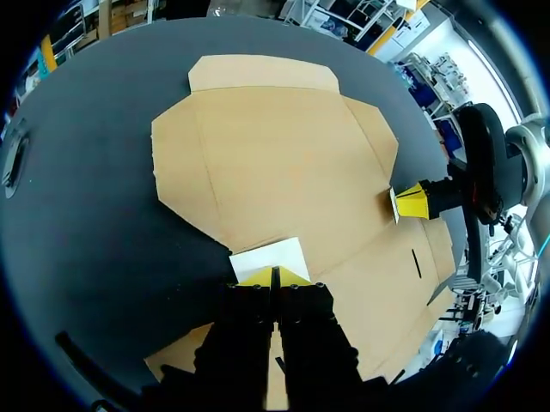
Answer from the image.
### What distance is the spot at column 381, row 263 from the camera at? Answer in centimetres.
The spot at column 381, row 263 sits about 14.9 cm away.

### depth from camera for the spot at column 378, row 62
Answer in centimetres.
The depth is 39.6 cm.

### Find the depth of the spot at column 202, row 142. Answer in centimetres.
Close to 11.7 cm.

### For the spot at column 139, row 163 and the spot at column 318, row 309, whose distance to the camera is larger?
It's the spot at column 139, row 163.

